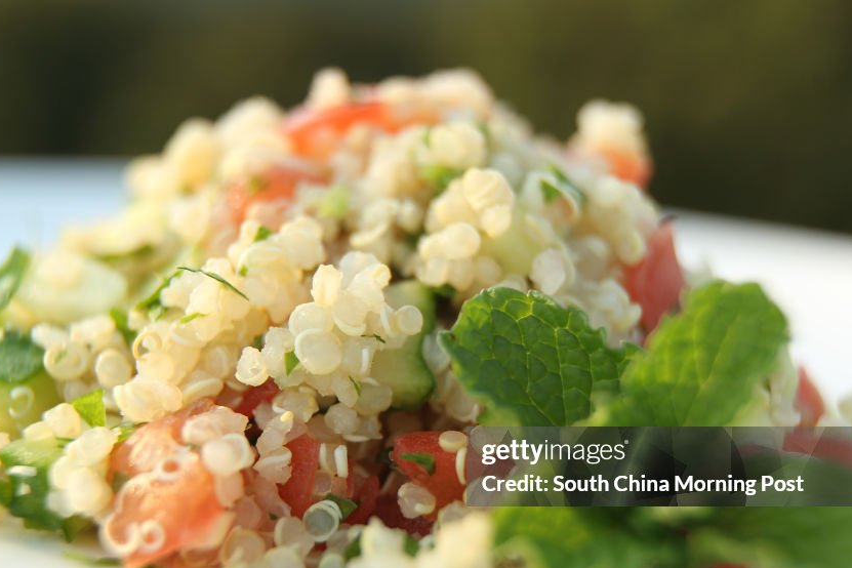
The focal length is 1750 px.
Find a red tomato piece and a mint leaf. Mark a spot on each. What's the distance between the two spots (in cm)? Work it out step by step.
Red tomato piece: pixel (168, 515), depth ≈ 10.0 cm
Mint leaf: pixel (595, 550), depth ≈ 9.4 cm
Difference in the image plane ≈ 2.4 cm
Depth difference = 10.0 − 9.4 = 0.6 cm
Total distance = √(difference in the image plane² + depth difference²) = √(2.4² + 0.6²) = 2.5 cm
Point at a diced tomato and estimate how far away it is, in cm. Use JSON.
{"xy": [336, 124], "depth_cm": 13.4}
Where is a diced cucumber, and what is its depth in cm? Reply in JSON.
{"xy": [410, 353], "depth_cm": 10.8}
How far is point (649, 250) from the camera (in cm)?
12.2
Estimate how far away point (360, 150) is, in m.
0.129
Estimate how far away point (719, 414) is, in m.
0.098
